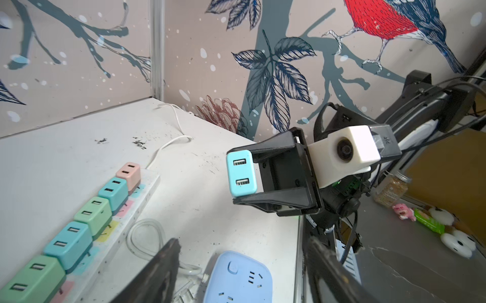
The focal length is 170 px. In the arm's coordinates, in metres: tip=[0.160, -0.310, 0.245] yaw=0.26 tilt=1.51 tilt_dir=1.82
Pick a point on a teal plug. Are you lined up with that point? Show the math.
Teal plug: at (241, 173)
Going straight down, the gripper lands: below the picture
Gap right in the picture ≈ 0.003 m
Gap up in the picture ≈ 0.072 m
Picture right, in the arm's axes = (cos(yaw), sin(yaw)) = (cos(0.26), sin(0.26)) = (0.966, 0.257)
Picture up, in the arm's axes = (-sin(yaw), cos(yaw)) = (-0.257, 0.966)
Move = gap right × picture right + gap up × picture up = 0.003 × (0.966, 0.257) + 0.072 × (-0.257, 0.966) = (-0.016, 0.070) m
Target = tip + move = (0.160, -0.310) + (-0.016, 0.070) = (0.144, -0.240) m
Length of the move = √((-0.016)² + 0.070²) = 0.072 m
Lined up (within 0.02 m)? 0.072 ≥ 0.02, so no
